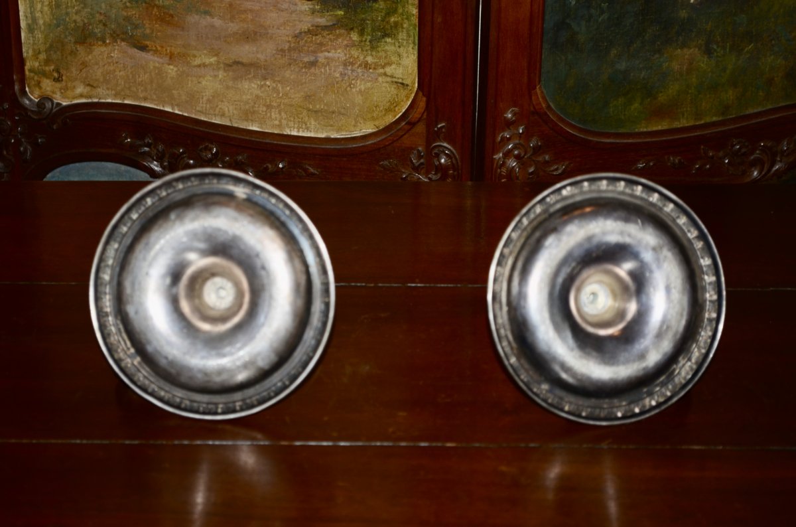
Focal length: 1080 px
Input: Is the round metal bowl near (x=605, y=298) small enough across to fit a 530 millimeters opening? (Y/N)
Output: Y
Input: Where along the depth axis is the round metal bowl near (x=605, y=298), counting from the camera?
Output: 1051 millimeters
